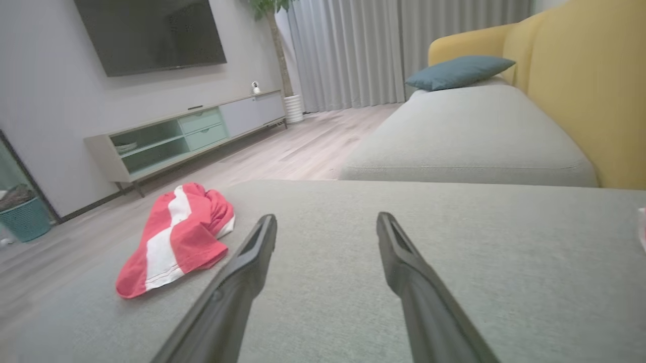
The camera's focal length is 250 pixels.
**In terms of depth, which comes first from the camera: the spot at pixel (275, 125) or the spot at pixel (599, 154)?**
The spot at pixel (599, 154)

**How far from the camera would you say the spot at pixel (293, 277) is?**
0.9 feet

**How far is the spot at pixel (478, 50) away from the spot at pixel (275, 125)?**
8.3 feet

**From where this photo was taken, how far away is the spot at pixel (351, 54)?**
11.8 feet

